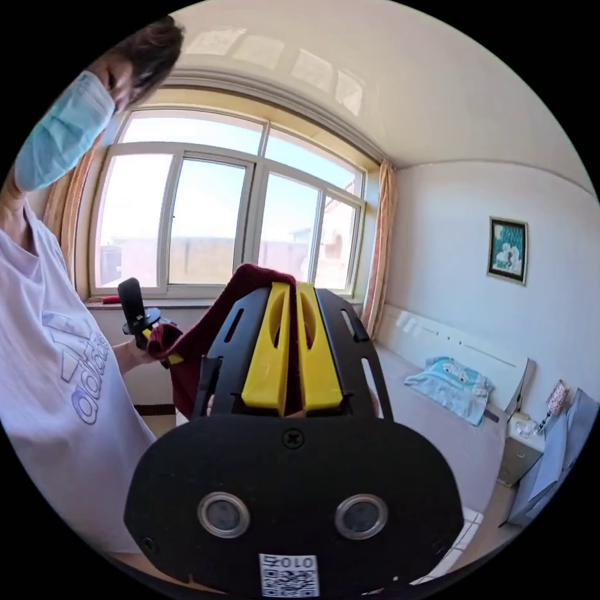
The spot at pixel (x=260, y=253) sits 155.6 centimeters from the camera.
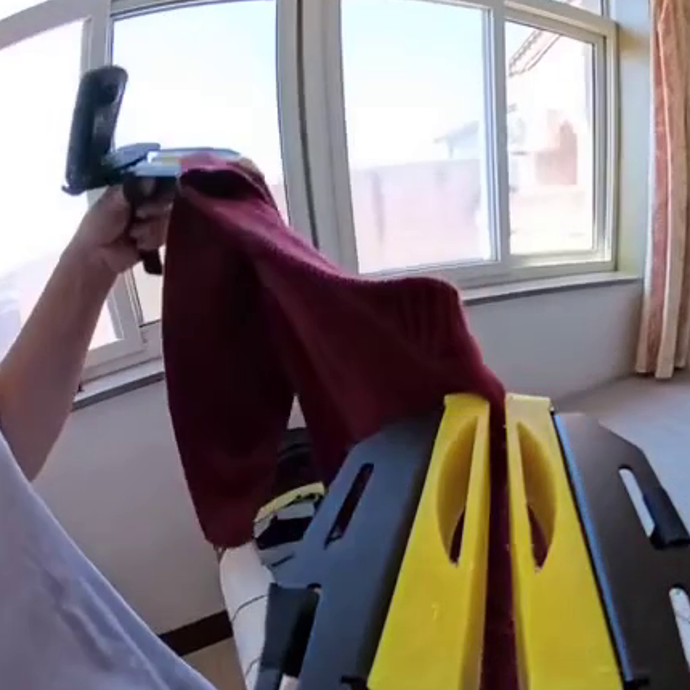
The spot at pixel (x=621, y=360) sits 179.0 centimeters from the camera.
